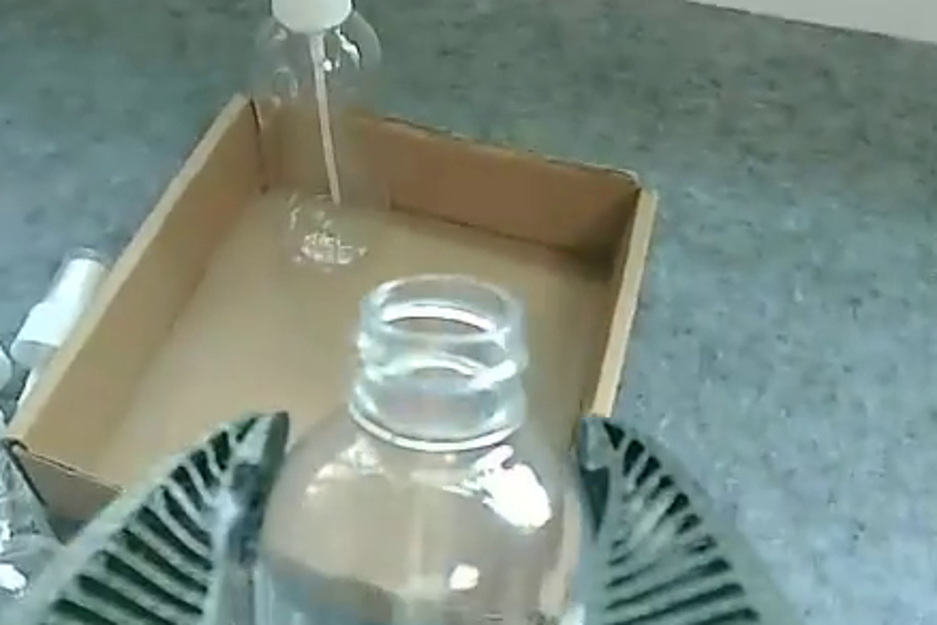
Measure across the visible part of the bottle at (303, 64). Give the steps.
Real span ≈ 3.7 cm
Opposite edges: (256, 66), (378, 63)
Apparent span = √((378 − 256)² + (66 − 63)²) = 122 px
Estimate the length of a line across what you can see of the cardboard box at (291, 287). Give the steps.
Real span ≈ 17.4 cm
Opposite edges: (83, 319), (651, 232)
Apparent span = √((651 − 83)² + (319 − 232)²) = 575 px
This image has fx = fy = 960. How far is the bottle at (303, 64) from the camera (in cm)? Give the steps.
Distance from the camera = focal length × real span ÷ apparent span = 960 × 3.7 ÷ 122 = 29.1 cm
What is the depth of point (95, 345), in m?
0.280
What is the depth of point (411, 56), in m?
0.423
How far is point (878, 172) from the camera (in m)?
0.383
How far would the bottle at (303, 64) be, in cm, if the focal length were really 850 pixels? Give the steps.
Distance from the camera = focal length × real span ÷ apparent span = 850 × 3.7 ÷ 122 = 25.8 cm
